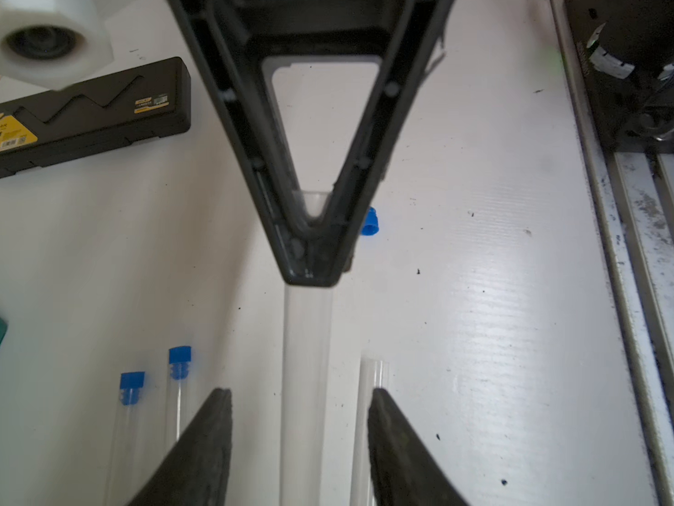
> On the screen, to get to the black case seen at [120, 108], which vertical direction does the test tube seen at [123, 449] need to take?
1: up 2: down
1
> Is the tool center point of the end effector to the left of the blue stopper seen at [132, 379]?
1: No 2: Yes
1
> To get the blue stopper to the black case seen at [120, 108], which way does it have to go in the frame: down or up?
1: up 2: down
1
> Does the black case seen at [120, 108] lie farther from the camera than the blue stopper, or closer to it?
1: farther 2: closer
1
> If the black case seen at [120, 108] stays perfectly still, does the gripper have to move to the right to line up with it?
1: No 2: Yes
1
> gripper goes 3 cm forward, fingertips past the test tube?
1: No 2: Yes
1
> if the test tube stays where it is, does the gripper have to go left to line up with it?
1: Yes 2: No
1
